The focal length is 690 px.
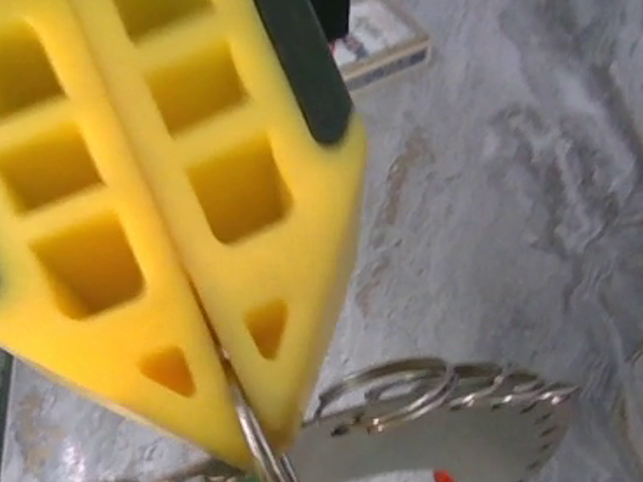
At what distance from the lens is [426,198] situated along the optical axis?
36.0 centimetres

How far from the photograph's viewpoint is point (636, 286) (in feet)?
1.064

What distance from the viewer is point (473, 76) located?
41.6 centimetres

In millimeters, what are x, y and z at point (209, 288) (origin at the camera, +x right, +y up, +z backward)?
(-13, -5, -76)

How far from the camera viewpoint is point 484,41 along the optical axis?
0.435 meters

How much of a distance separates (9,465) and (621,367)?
0.869 ft

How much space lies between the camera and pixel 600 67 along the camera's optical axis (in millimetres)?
416

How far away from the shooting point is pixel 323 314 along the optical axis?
0.269ft

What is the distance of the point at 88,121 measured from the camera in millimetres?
75

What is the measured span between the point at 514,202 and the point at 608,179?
51mm

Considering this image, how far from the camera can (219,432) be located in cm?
7.6

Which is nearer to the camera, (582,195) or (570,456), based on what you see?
(570,456)

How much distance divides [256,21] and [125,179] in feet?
0.078

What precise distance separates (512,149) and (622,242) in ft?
0.247

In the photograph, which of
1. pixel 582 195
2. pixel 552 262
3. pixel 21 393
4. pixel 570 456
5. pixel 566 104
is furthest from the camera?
pixel 566 104

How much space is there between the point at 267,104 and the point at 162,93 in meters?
0.012

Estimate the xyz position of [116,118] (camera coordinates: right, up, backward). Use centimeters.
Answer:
(-2.3, 1.4, -7.6)

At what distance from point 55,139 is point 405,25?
0.371 metres

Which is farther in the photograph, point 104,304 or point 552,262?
point 552,262

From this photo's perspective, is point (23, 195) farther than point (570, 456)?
No

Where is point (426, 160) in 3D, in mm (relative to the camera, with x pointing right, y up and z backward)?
(55, 43, -376)

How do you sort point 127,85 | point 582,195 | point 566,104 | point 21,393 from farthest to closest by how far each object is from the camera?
point 566,104
point 582,195
point 21,393
point 127,85

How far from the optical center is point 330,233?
0.080 metres
